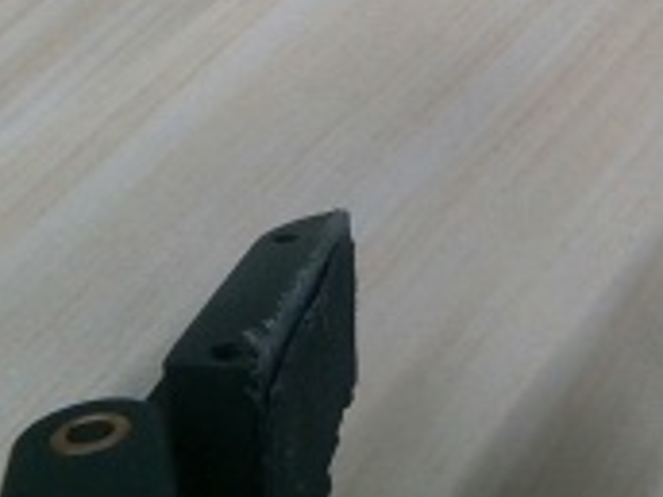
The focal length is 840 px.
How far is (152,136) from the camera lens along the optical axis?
0.487 ft

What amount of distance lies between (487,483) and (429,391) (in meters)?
0.016

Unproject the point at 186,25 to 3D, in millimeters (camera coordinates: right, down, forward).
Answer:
(-25, -40, 158)

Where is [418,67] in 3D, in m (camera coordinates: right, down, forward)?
(0.016, -0.033, 0.152)

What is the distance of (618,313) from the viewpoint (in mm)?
131

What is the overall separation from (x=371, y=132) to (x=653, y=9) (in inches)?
2.47

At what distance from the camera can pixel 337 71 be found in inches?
6.00

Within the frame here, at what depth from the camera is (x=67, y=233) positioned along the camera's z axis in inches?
5.60

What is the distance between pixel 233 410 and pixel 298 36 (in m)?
0.102

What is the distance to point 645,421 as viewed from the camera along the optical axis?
12.3cm

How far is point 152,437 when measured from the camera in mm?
66

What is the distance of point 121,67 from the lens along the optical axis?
0.507 ft

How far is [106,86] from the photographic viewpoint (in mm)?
153

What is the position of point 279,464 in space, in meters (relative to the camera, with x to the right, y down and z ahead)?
(-0.004, 0.018, 0.071)

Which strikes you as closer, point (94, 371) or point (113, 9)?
point (94, 371)

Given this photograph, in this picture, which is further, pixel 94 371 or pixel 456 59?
pixel 456 59

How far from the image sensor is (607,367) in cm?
12.7

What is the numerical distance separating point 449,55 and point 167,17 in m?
0.051

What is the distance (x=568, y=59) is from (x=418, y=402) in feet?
0.232

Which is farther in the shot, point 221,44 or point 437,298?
point 221,44
